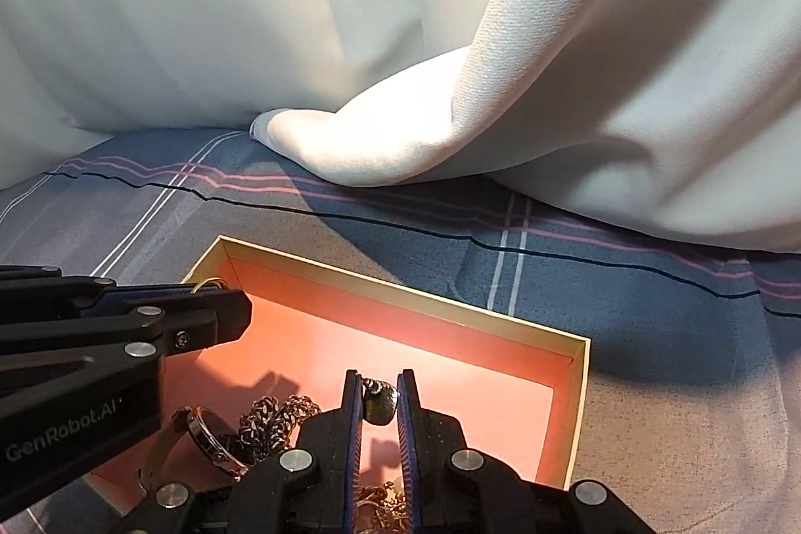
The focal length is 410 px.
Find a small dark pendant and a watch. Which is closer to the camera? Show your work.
Small dark pendant: at (382, 402), depth ≈ 12.4 cm
Watch: at (210, 435), depth ≈ 15.4 cm
Depths: 12.4 < 15.4
Closer: small dark pendant
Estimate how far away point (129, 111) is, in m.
0.404
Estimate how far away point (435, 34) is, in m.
0.217
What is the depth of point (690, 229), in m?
0.175
